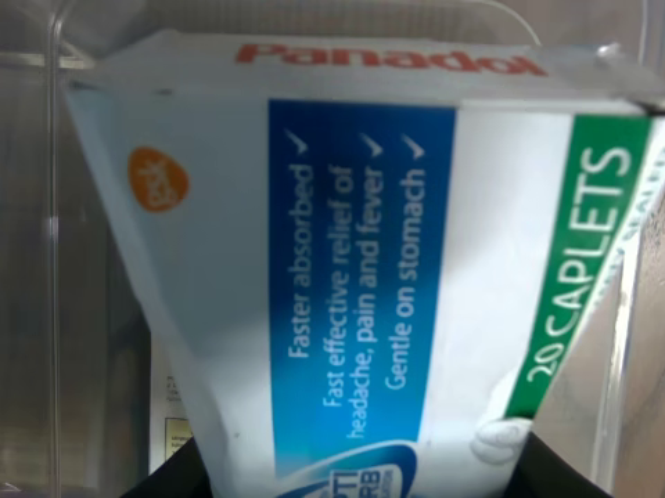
Question: i need the depth for the surface at x=535, y=32
Measure in mm. Answer in a sentence.
Answer: From the lens, the surface at x=535, y=32 is about 170mm away.

Question: i need the depth for the surface at x=270, y=188
Measure in mm. Answer in a sentence.
Answer: From the lens, the surface at x=270, y=188 is about 47mm away.

Question: i need the depth for the surface at x=629, y=453
Measure in mm. Answer in a sentence.
Answer: From the lens, the surface at x=629, y=453 is about 190mm away.

Question: i need the depth for the surface at x=112, y=266
Measure in mm. Answer in a sentence.
Answer: From the lens, the surface at x=112, y=266 is about 181mm away.

Question: i need the depth for the surface at x=45, y=259
Measure in mm. Answer in a sentence.
Answer: From the lens, the surface at x=45, y=259 is about 181mm away.

